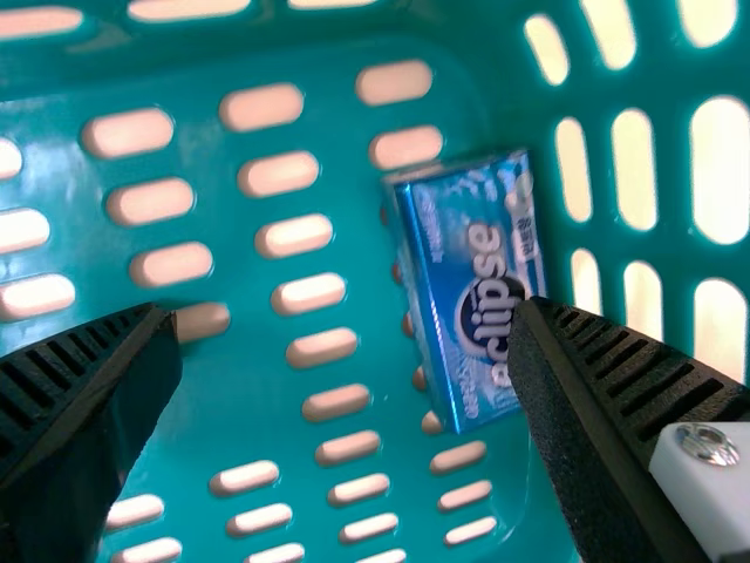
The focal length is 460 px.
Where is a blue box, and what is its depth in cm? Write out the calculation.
Location: (469, 276)
Edges: (410, 304), (545, 283)
Apparent size = √((545 - 410)² + (304 - 283)²) = 137 px
Physical size ≈ 3.9 cm
Depth = focal length · physical size / apparent size = 460 · 3.9 / 137 = 13.1 cm
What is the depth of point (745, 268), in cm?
8.3
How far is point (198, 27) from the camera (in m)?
0.100
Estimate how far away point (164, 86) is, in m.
0.118
